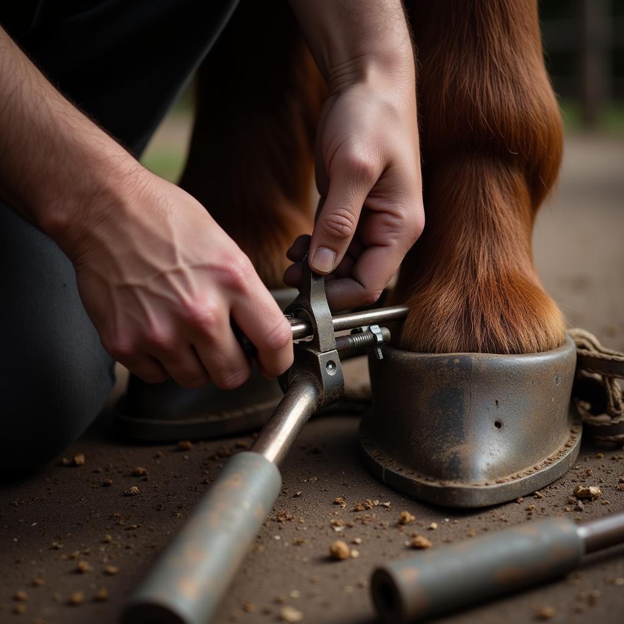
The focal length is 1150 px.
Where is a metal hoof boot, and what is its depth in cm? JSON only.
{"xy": [470, 424], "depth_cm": 71.0}
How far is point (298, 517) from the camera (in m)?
0.702
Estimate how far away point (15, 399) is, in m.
0.783
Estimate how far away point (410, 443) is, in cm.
72.7
